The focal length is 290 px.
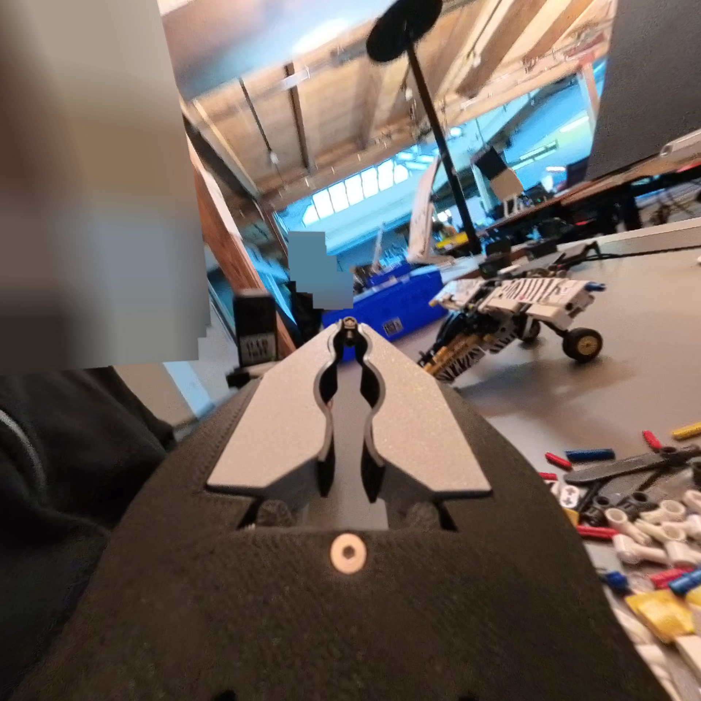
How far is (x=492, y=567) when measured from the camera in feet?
0.158

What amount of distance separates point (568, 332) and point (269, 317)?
30.4cm

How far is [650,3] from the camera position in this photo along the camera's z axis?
356 millimetres

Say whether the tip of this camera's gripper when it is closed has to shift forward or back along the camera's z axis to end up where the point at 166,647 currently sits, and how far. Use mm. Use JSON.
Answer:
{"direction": "back", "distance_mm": 112}

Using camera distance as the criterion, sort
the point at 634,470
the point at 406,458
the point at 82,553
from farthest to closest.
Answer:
the point at 82,553
the point at 634,470
the point at 406,458

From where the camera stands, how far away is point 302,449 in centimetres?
7.2

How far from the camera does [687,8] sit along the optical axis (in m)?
0.317

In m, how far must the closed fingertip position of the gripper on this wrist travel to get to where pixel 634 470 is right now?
0.172

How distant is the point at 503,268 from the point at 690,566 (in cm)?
80.0

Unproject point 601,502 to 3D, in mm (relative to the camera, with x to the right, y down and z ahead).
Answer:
(129, 78, 151)

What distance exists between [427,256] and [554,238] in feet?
2.254

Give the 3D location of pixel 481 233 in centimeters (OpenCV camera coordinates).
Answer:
(144.1, -128.8, 324.7)

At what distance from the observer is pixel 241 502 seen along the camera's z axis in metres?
0.061

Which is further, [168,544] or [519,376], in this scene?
[519,376]

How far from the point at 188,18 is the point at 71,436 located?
289.1cm

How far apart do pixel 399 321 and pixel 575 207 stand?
2.449 metres

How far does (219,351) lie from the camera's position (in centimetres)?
493.1

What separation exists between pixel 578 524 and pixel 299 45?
2.871 metres

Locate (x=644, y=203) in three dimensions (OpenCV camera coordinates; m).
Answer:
(2.633, -1.317, 2.636)

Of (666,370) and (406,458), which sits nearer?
(406,458)

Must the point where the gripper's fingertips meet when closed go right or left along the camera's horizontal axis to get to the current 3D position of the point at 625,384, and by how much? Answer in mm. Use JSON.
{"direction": "right", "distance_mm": 211}

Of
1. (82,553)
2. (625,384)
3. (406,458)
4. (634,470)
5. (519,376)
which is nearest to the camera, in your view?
(406,458)

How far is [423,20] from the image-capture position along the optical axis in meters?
1.491

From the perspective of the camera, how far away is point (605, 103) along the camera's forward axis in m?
0.420

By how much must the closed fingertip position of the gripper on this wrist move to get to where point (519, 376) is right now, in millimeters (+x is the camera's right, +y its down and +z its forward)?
(172, 41, 147)

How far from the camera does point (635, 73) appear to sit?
37.5cm

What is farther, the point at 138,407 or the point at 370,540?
the point at 138,407
